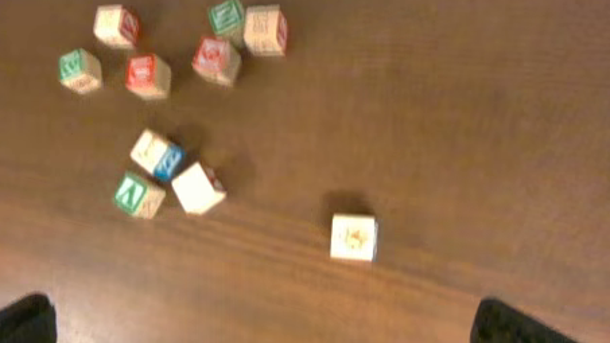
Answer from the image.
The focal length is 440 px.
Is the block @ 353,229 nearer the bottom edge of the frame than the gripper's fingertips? No.
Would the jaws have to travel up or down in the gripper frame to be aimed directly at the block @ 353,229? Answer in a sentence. To aim directly at the block @ 353,229, the end effector must shift, in its own frame, down.
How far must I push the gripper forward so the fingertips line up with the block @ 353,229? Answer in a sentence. Along the gripper's pointing direction, the block @ 353,229 lies ahead of the fingertips by 20.0 centimeters.
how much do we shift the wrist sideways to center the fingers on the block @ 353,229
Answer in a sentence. To be in line with the block @ 353,229, the fingertips should slide 6.6 centimeters to the right.
